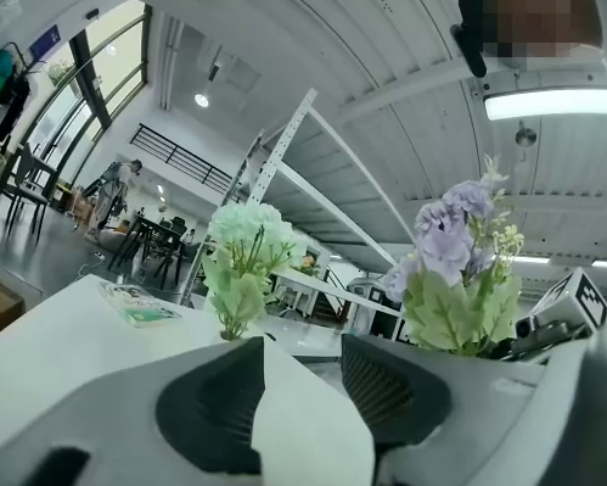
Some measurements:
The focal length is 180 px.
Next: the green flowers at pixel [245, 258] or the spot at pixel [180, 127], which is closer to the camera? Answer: The green flowers at pixel [245, 258]
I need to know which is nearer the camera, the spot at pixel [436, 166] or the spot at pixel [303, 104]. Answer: The spot at pixel [303, 104]
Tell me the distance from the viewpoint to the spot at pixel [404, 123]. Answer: Around 1.72 metres
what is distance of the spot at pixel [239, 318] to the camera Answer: Around 0.19 metres
